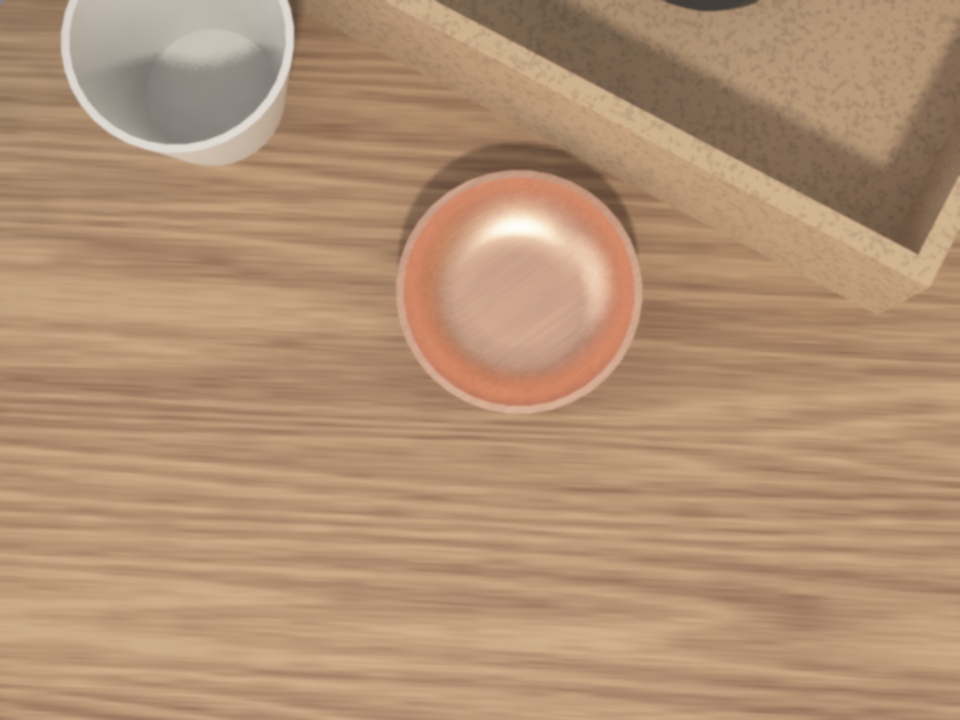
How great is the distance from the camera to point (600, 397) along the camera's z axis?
636mm

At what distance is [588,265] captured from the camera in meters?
0.636

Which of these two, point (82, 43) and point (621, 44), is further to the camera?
point (621, 44)

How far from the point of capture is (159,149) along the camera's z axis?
570 mm

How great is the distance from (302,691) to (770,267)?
0.267 meters

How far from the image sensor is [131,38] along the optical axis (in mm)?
623

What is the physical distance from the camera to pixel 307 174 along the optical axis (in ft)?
2.123

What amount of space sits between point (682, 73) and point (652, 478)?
175 mm

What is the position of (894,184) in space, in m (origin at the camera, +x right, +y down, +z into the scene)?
(0.178, -0.075, 0.643)

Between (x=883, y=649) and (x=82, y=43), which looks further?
(x=883, y=649)

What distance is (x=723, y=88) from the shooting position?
648 mm

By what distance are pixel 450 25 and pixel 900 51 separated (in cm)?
20.7

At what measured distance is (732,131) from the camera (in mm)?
646

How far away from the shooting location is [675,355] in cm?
63.8

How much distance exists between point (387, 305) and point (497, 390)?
6.2cm

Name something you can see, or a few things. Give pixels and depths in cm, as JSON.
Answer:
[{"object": "bowl", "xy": [519, 291], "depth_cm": 63.7}]

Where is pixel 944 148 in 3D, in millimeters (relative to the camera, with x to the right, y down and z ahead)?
(197, -90, 634)
